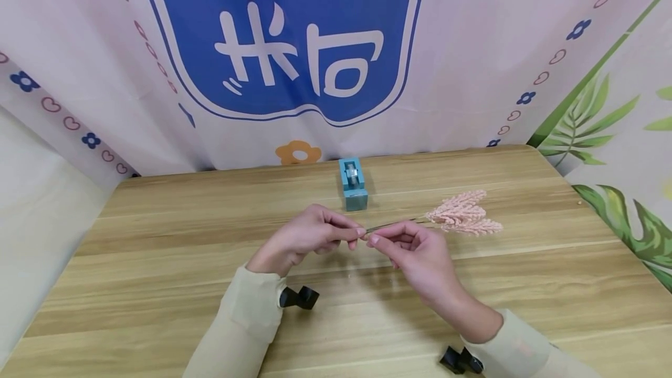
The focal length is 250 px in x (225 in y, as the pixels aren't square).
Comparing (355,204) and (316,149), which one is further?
(316,149)

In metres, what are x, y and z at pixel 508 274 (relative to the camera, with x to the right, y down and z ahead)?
(0.275, 0.158, 0.424)

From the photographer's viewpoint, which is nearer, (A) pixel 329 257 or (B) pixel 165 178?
(A) pixel 329 257

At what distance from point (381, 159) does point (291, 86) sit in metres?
0.276

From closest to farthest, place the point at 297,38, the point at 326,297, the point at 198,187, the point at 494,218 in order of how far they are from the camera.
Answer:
the point at 297,38, the point at 326,297, the point at 494,218, the point at 198,187

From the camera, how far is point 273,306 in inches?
11.71

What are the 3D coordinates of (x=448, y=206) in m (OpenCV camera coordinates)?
(0.154, 0.028, 0.374)

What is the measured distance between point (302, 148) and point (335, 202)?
16.1cm

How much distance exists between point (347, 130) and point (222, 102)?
9.60 inches

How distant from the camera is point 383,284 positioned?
1.380 feet

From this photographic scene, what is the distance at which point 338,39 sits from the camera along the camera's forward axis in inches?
14.26

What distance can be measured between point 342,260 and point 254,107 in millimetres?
348

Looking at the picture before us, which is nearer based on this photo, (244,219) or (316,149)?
(244,219)

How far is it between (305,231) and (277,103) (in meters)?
0.285

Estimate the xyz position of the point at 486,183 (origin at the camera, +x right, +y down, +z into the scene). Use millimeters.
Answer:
(317, -16, 562)

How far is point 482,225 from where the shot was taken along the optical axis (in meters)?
0.376

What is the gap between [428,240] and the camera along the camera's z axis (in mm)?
325

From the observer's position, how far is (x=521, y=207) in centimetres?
51.2

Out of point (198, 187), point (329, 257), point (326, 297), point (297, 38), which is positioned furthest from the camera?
point (198, 187)

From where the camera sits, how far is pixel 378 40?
389 millimetres

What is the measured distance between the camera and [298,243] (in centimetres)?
31.4

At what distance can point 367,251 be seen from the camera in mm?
455

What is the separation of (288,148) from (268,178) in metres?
0.091
